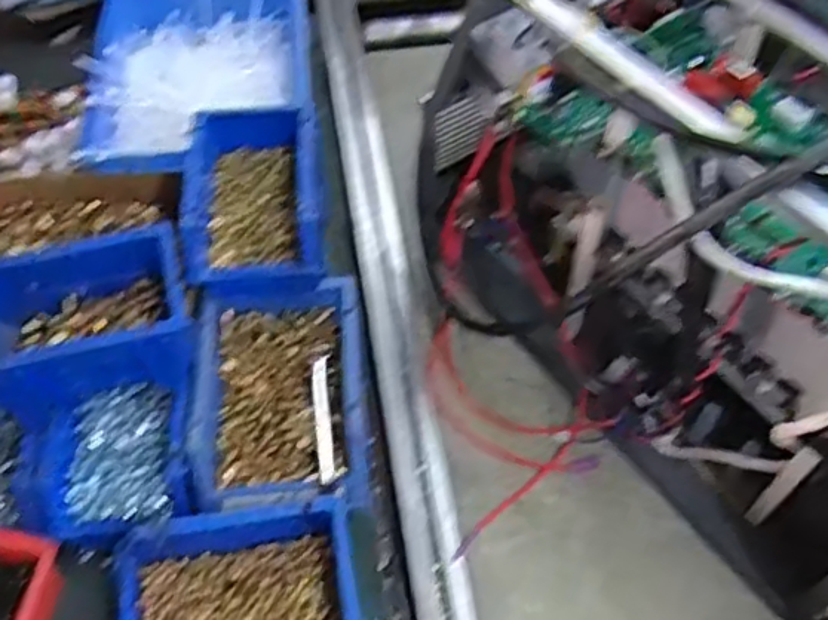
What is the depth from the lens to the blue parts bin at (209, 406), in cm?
64.4
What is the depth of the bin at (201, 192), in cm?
69.5
